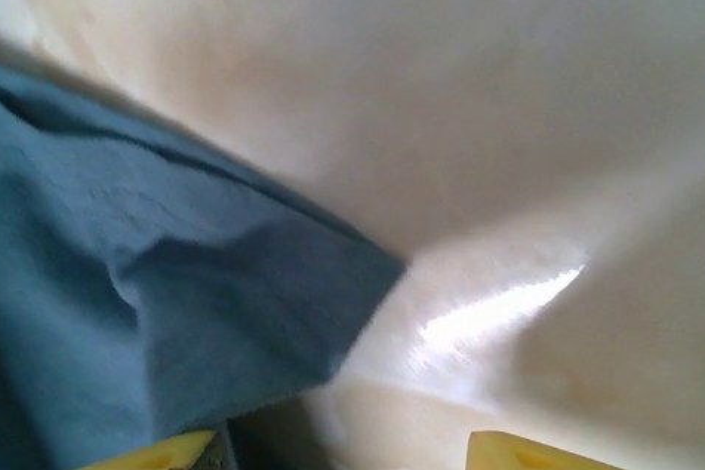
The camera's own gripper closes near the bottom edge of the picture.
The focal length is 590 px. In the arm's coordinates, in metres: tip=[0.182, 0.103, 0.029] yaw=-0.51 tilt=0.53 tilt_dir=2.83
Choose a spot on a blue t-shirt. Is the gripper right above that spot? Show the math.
Blue t-shirt: at (62, 279)
Going straight down, the gripper lands at: (402, 375)
Error right in the image: about -0.078 m
Error up in the image: about 0.003 m
Image right, in the arm's axes = (cos(yaw), sin(yaw)) = (cos(-0.51), sin(-0.51)) = (0.873, -0.488)
Image up, in the arm's axes = (-sin(yaw), cos(yaw)) = (0.488, 0.873)
Move = error right * image right + error up * image up = -0.078 * (0.873, -0.488) + 0.003 * (0.488, 0.873) = (-0.067, 0.041) m
Target = tip + move = (0.182, 0.103) + (-0.067, 0.041) = (0.115, 0.144) m
Length of the move = sqrt((-0.067)^2 + 0.041^2) = 0.079 m
Lined up (within 0.02 m)? 0.079 >= 0.02, so no
